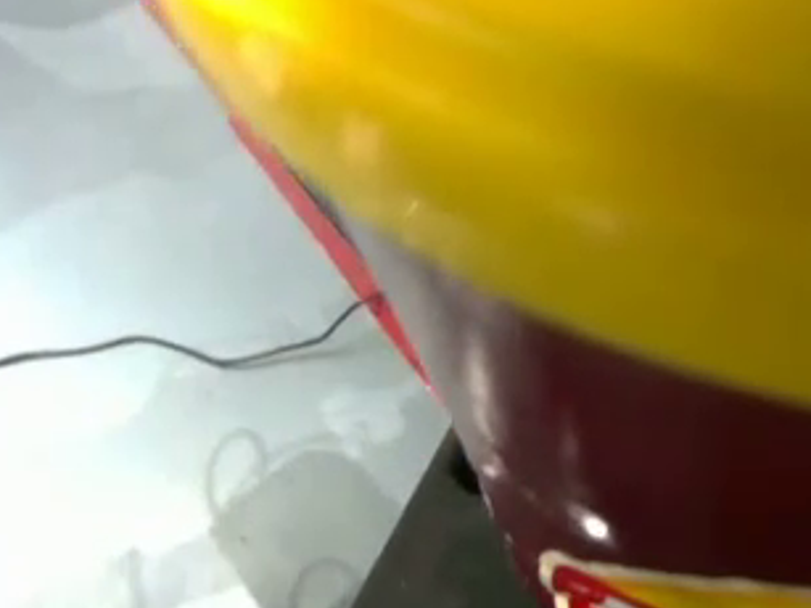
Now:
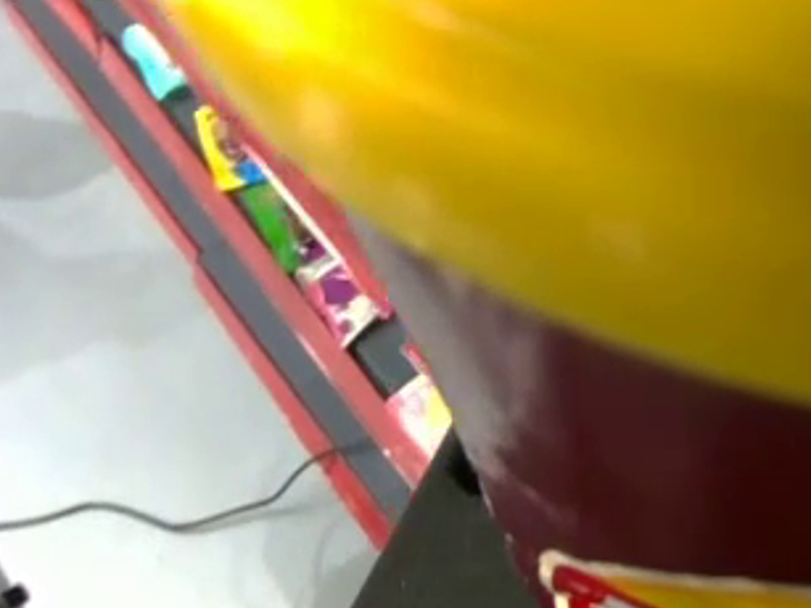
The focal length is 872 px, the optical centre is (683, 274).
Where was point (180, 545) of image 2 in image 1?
[228, 382]
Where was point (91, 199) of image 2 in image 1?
[112, 31]
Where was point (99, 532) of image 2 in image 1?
[145, 366]
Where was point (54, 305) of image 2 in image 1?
[80, 140]
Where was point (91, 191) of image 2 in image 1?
[111, 23]
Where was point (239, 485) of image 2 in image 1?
[282, 325]
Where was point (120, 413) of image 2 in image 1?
[156, 250]
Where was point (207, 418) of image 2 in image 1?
[246, 260]
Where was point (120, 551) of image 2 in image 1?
[165, 382]
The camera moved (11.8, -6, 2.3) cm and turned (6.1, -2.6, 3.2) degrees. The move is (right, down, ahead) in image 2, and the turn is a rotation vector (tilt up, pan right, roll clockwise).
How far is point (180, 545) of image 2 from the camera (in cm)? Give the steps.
In image 1: (228, 382)
Lens distortion: small
Corrected for the turn = (228, 382) rotated by (-6.1, 2.6, -3.2) degrees = (278, 499)
Parallax in x = 278 - 180 = 98 px
Pixels from centre = 278 - 683 = -405 px
Depth = (focal length * move right - pixels from centre * move ahead) / parallax = (872 * 11.8 - (-405) * 2.3) / 98 = (10289.6 - (-931.5)) / 98 = 11221.1 / 98 = 114.5 cm
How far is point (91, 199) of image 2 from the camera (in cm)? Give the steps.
In image 1: (112, 31)
Lens distortion: small
Corrected for the turn = (112, 31) rotated by (-6.1, 2.6, -3.2) degrees = (169, 163)
Parallax in x = 169 - 91 = 78 px
Pixels from centre = 169 - 683 = -514 px
Depth = (focal length * move right - pixels from centre * move ahead) / parallax = (872 * 11.8 - (-514) * 2.3) / 78 = (10289.6 - (-1182.2)) / 78 = 11471.8 / 78 = 147.1 cm
